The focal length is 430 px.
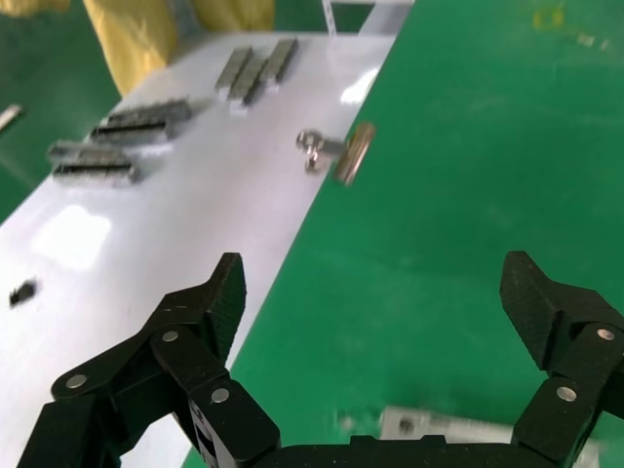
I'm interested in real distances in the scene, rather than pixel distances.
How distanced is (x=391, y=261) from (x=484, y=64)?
24.5 centimetres

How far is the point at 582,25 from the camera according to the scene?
41.5cm

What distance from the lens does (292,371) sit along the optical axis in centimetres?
27.4

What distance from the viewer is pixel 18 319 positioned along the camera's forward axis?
0.490m

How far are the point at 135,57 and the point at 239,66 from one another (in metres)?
0.180

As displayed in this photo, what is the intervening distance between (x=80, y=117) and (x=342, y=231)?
2351 millimetres

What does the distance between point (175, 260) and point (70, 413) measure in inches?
15.70

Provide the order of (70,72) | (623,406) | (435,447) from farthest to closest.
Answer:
1. (70,72)
2. (623,406)
3. (435,447)

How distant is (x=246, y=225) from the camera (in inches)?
18.91

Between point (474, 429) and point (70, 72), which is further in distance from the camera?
point (70, 72)

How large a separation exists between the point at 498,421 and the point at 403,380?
0.189 feet

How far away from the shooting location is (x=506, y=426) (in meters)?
0.225

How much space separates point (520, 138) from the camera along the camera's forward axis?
347 mm

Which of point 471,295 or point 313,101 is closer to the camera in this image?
point 471,295

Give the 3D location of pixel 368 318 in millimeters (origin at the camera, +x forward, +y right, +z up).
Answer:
(284, 38, -57)

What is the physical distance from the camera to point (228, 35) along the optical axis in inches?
28.60

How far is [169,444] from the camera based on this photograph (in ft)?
1.170

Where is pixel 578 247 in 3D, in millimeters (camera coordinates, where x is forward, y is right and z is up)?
(280, 185, -9)

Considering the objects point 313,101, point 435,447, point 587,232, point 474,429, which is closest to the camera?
point 435,447

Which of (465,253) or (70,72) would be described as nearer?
(465,253)

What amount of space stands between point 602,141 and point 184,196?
0.435 m

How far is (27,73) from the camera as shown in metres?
2.644

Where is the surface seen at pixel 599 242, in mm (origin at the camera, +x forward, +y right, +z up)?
(278, 199, -6)
